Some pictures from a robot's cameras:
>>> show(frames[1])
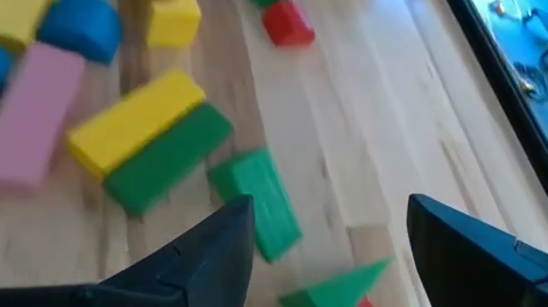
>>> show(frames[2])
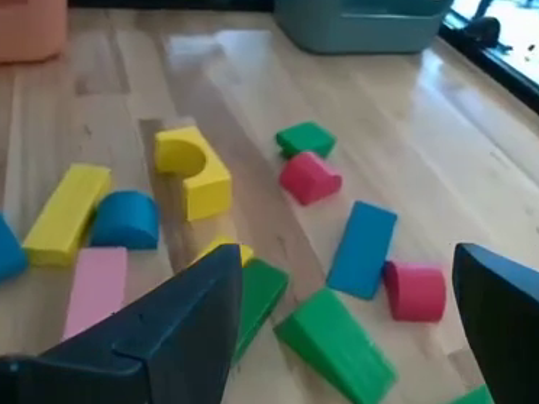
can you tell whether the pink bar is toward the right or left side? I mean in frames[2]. left
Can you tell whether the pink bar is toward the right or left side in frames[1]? left
